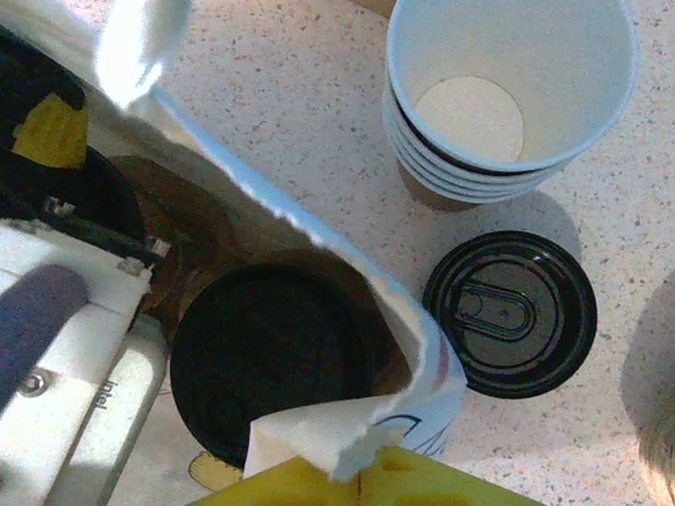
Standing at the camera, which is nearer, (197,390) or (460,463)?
(197,390)

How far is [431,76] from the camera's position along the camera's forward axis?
0.25m

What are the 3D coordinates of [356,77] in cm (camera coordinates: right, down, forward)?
(1.2, -11.4, 32.9)

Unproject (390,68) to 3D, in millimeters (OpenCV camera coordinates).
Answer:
(19, -65, 179)

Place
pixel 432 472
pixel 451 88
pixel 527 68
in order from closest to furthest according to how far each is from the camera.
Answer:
pixel 432 472, pixel 527 68, pixel 451 88

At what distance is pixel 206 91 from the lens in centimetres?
33.4

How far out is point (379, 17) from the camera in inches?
13.13

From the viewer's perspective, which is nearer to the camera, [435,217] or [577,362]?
[577,362]

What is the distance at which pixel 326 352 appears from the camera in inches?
7.76

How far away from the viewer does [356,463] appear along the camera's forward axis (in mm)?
74

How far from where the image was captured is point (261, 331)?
200 millimetres

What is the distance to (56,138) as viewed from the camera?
152mm

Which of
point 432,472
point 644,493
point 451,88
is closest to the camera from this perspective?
point 432,472

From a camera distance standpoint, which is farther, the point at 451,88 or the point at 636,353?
the point at 636,353

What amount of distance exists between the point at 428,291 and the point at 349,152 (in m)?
0.11

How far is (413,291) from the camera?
309 mm

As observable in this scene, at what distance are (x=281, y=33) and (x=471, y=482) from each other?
324 millimetres

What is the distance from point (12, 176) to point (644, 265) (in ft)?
1.07

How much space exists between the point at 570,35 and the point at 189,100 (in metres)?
0.23

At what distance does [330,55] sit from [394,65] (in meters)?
0.17

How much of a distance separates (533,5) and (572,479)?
25.9 centimetres

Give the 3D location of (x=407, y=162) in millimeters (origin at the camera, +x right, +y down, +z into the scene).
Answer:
(31, -40, 224)

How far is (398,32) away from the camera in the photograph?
0.18m
